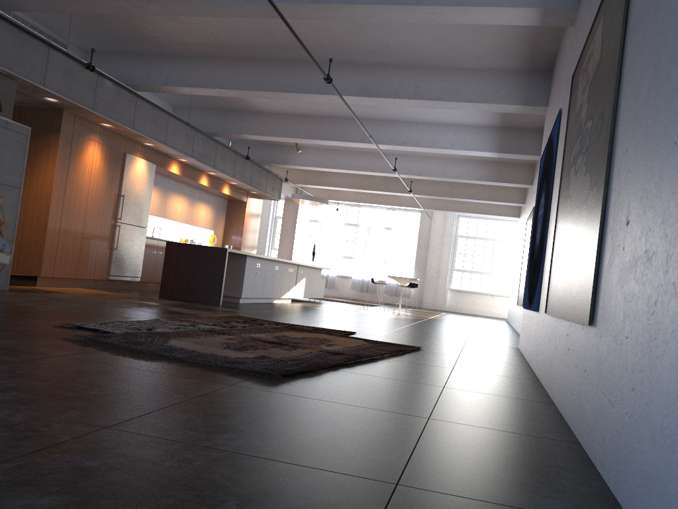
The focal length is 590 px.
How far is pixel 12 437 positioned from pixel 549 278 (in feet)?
14.0

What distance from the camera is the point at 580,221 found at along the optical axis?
3.70 metres

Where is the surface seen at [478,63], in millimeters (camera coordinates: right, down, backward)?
(1633, -2906, -8385)

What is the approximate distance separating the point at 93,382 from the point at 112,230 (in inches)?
321

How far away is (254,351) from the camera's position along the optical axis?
4.47 metres

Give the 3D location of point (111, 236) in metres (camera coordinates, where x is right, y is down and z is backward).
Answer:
(-4.46, -0.55, -10.35)

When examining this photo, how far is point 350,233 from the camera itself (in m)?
23.7

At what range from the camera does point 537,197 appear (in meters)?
7.99

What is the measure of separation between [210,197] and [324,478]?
45.1 ft

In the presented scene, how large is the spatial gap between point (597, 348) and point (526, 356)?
424 cm

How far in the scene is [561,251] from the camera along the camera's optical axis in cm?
454

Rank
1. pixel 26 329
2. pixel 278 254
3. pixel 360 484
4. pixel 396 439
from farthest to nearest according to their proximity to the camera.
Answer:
pixel 278 254, pixel 26 329, pixel 396 439, pixel 360 484

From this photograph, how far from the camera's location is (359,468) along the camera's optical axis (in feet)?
6.78

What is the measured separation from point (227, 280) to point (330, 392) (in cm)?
798

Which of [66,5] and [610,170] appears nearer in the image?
[610,170]

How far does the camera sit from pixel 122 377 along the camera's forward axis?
3.11 metres

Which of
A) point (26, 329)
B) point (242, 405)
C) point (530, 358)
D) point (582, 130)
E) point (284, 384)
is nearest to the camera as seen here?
point (242, 405)

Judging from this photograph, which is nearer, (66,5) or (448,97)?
(66,5)

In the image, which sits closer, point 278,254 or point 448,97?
point 448,97

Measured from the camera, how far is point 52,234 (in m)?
8.96

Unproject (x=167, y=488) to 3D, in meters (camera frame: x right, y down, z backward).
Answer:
(-0.56, 0.63, -1.67)

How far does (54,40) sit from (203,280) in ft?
14.9

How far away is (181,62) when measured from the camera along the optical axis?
9.59 metres
